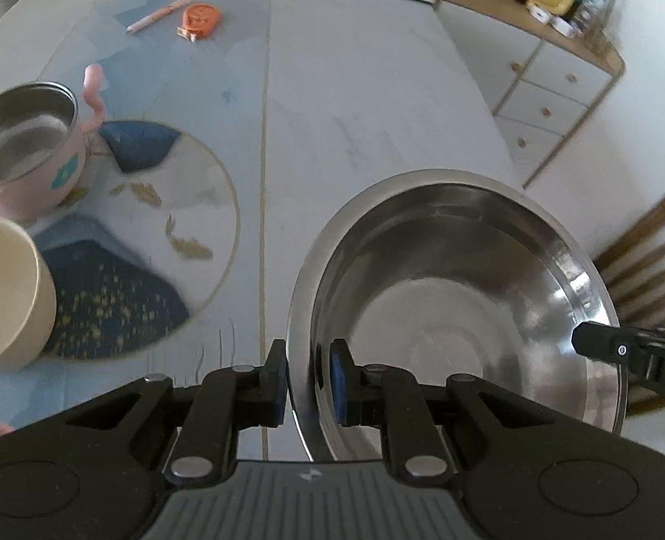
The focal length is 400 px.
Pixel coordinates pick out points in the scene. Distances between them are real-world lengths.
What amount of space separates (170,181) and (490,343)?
28.9 centimetres

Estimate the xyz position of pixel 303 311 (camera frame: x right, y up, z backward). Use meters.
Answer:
(-0.010, -0.015, -0.141)

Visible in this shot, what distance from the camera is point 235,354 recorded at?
281 millimetres

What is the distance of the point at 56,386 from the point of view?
0.231 meters

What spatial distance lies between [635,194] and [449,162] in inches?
30.70

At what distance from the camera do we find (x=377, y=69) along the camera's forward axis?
1.596 feet

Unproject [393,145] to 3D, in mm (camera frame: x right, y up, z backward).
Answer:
(68, 136, -421)

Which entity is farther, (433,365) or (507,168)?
(507,168)

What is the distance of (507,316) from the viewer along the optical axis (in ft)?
0.699

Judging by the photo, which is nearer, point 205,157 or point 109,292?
point 109,292

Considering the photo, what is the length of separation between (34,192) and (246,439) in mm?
243

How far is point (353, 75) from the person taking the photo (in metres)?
0.465

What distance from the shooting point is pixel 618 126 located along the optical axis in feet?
2.776

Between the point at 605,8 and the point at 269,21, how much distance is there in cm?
96.6

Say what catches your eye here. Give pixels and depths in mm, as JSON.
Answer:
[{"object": "pink pen", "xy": [159, 13], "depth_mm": 437}, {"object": "round placemat", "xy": [185, 229], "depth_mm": 314}, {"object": "wide steel bowl", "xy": [463, 304], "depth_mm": 211}, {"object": "orange tape measure", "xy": [201, 20], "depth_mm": 435}]

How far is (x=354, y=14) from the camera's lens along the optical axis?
0.555 meters

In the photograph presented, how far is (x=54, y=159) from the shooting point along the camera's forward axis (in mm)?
237

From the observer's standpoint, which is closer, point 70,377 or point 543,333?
point 543,333
